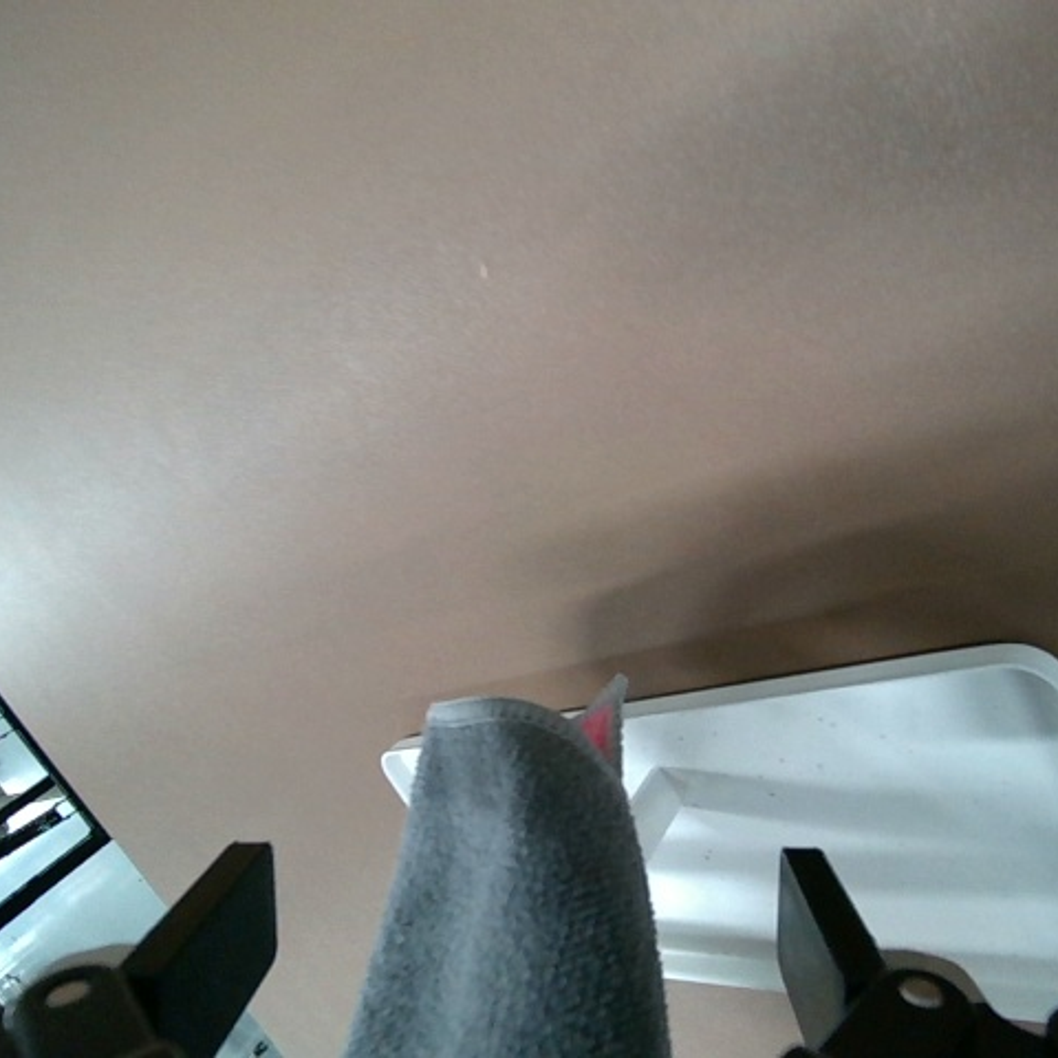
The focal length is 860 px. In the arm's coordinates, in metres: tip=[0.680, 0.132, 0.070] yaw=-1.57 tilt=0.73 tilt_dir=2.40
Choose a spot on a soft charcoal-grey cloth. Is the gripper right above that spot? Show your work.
Soft charcoal-grey cloth: at (516, 891)
Where the gripper would land: (531, 861)
Offset right in the picture ≈ 0.006 m
Offset up in the picture ≈ 0.011 m (measured in the arm's xy plane; from this camera angle, the point appears below the landing spot)
Picture right, in the arm's axes = (cos(yaw), sin(yaw)) = (cos(-1.57), sin(-1.57)) = (0.001, -1.000)
Picture up, in the arm's axes = (-sin(yaw), cos(yaw)) = (1.000, 0.001)
Move = offset right · picture right + offset up · picture up = 0.006 · (0.001, -1.000) + 0.011 · (1.000, 0.001) = (0.011, -0.006) m
Target = tip + move = (0.680, 0.132) + (0.011, -0.006) = (0.691, 0.126) m
Distance to move = √(0.011² + (-0.006)²) = 0.013 m
Lined up (within 0.02 m)? 0.013 < 0.02, so yes
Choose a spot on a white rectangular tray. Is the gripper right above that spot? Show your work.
White rectangular tray: at (931, 803)
Where the gripper would land: (531, 861)
Offset right in the picture ≈ 0.064 m
Offset up in the picture ≈ -0.021 m (measured in the arm's xy plane; from this camera angle, the point appears above the landing spot)
Picture right, in the arm's axes = (cos(yaw), sin(yaw)) = (cos(-1.57), sin(-1.57)) = (0.001, -1.000)
Picture up, in the arm's axes = (-sin(yaw), cos(yaw)) = (1.000, 0.001)
Move = offset right · picture right + offset up · picture up = 0.064 · (0.001, -1.000) + (-0.021) · (1.000, 0.001) = (-0.021, -0.064) m
Target = tip + move = (0.680, 0.132) + (-0.021, -0.064) = (0.659, 0.068) m
Distance to move = √((-0.021)² + (-0.064)²) = 0.067 m
Lined up (within 0.02 m)? 0.067 ≥ 0.02, so no
